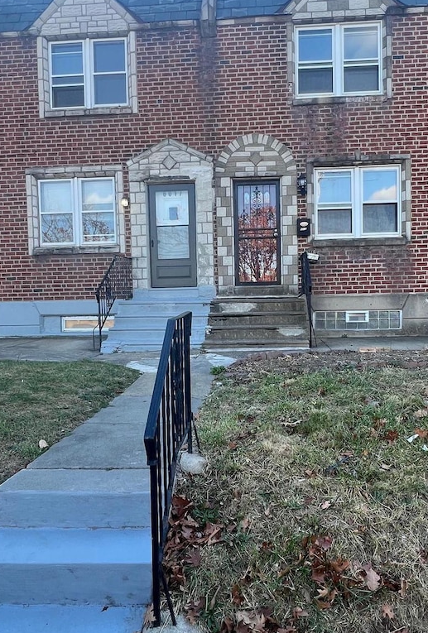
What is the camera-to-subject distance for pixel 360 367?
622cm

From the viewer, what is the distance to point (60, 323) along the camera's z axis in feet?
37.3

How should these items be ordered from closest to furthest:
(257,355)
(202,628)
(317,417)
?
(202,628) < (317,417) < (257,355)

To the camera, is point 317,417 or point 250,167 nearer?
point 317,417

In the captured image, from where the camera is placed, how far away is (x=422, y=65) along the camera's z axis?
10.9 m

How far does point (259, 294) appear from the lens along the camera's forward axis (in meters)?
11.0

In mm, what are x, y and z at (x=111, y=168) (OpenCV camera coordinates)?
(-2205, -3176, 11194)

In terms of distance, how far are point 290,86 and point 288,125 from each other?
0.80m

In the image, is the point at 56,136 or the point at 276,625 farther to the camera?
the point at 56,136

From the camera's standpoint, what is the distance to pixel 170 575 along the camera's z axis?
266 cm

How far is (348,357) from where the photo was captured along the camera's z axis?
23.6 ft

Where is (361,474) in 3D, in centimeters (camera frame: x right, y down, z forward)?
(95, 103, 337)

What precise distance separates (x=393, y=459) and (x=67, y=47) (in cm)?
1122

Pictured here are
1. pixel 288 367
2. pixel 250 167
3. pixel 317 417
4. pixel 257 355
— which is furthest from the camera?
pixel 250 167

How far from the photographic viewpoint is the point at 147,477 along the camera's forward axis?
3133mm

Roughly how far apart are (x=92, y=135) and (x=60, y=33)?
225cm

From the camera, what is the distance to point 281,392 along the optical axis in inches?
202

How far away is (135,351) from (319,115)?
249 inches

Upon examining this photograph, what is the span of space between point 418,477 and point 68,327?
9.28 m

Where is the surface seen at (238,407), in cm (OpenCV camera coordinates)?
(22, 84, 480)

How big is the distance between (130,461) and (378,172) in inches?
373

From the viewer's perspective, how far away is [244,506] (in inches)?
122
